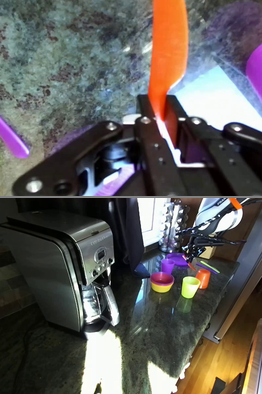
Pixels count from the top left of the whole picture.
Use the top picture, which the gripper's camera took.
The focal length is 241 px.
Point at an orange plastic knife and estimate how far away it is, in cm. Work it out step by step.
Location: (169, 26)
Edge pixels: (152, 44), (188, 45)
Span in the image = sqrt((188 - 152)^2 + (45 - 44)^2) = 36 px
Physical span: about 2.3 cm
Depth = focal length * physical span / span in the image = 241 * 2.3 / 36 = 15.4 cm
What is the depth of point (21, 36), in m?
0.22
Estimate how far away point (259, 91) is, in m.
0.21
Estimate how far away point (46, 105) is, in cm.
26.6
